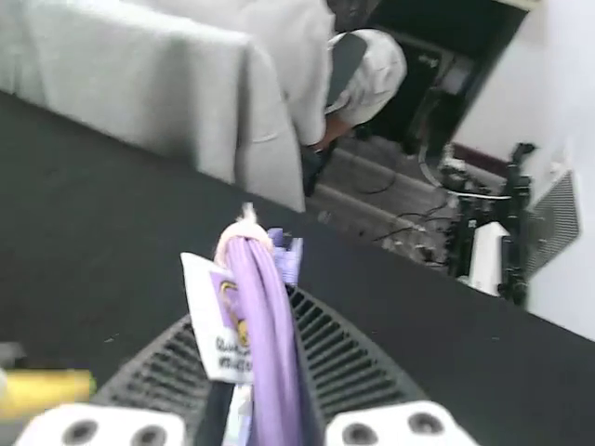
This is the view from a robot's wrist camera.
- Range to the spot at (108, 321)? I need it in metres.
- 0.38 metres, roughly.
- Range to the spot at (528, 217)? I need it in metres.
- 1.34 metres, roughly.
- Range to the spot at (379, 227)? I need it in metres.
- 1.45 metres, roughly.
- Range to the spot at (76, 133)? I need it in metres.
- 0.51 metres, roughly.
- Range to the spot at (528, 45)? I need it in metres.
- 1.42 metres, roughly.
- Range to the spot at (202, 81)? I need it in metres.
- 0.50 metres, roughly.
